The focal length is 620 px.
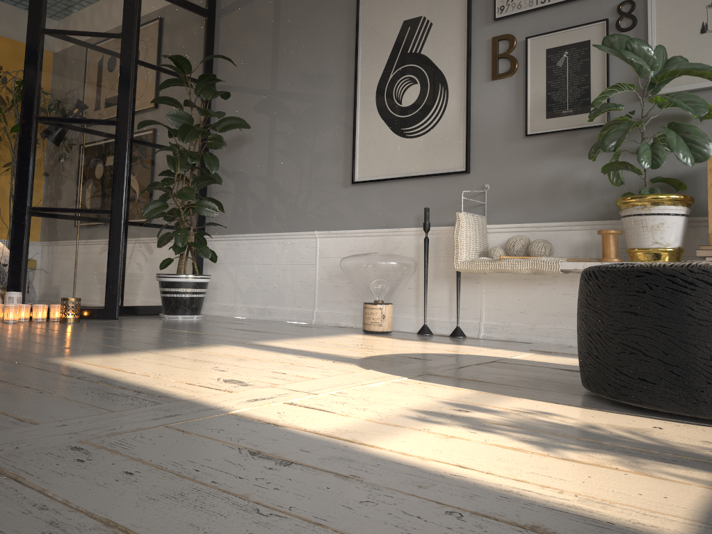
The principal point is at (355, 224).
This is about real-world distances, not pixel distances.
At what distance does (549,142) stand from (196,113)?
9.13ft

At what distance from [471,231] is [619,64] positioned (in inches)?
41.8

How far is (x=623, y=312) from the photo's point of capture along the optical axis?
1.42 meters

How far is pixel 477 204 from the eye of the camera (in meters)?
3.34

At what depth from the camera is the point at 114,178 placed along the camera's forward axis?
375 centimetres

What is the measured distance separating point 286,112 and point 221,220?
0.98 meters

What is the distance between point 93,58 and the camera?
3.82m

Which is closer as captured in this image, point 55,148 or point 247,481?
point 247,481

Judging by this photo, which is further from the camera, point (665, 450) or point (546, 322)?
point (546, 322)

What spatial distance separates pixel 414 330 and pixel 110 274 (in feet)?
6.06

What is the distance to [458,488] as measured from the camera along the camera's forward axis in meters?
0.85

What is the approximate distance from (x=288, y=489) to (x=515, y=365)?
151 centimetres

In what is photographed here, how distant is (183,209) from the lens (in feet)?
13.5

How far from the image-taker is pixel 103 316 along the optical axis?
12.1 ft

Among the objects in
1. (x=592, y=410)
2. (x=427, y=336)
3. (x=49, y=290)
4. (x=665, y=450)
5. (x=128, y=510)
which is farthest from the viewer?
(x=49, y=290)

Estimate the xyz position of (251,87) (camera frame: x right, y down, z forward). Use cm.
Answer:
(-78, -102, 457)

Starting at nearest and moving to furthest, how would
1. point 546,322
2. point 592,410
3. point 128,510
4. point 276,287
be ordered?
point 128,510, point 592,410, point 546,322, point 276,287

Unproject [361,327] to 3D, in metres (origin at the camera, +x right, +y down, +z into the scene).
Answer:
(0.03, 0.62, 3.70)

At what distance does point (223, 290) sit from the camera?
4.56 meters

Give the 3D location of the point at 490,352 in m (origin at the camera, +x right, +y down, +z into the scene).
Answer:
(0.55, 0.53, 2.53)

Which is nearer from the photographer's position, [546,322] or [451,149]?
[546,322]

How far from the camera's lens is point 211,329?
330cm

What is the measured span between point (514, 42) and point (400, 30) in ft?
2.51
